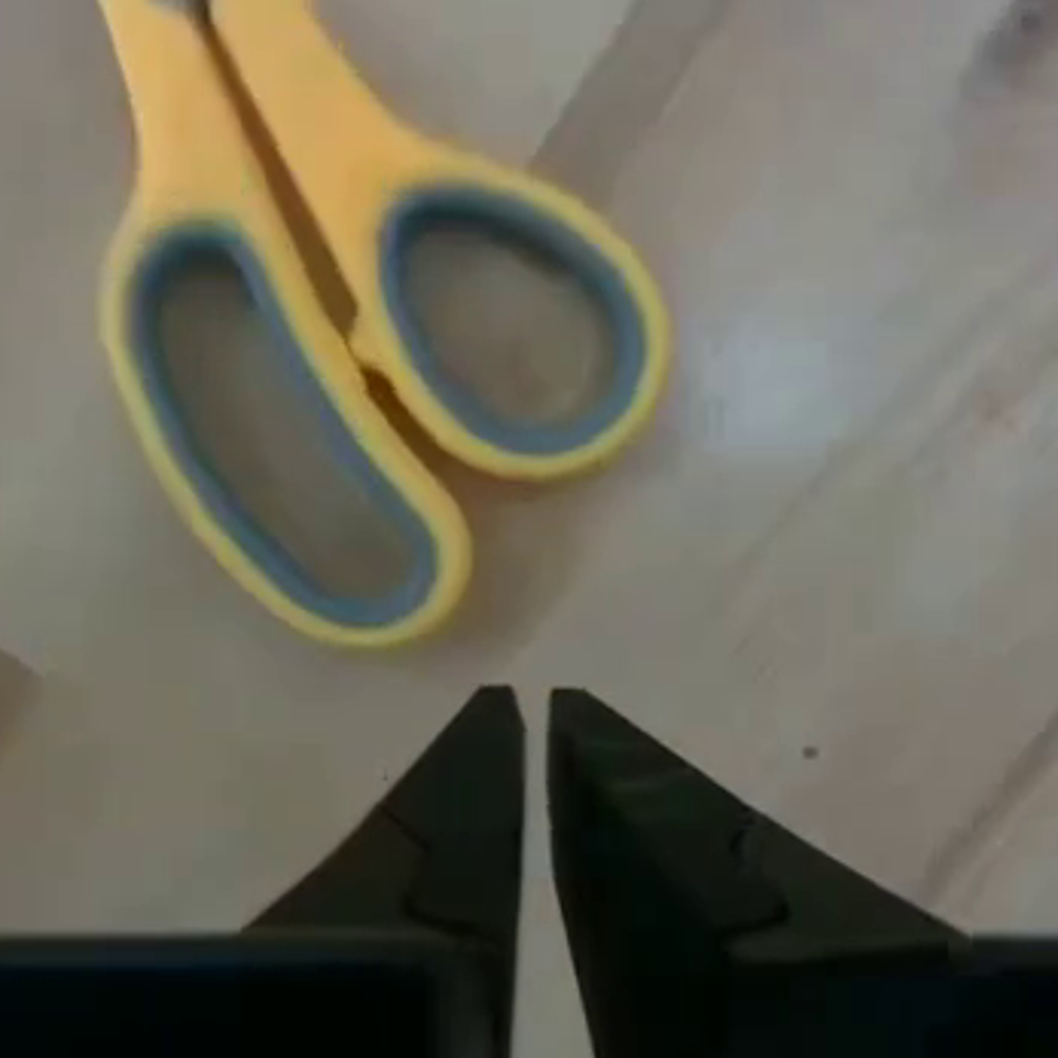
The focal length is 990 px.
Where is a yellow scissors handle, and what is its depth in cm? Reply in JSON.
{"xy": [202, 214], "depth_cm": 13.3}
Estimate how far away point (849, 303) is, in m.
0.14
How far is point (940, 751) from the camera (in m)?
0.15
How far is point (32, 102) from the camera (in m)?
0.14
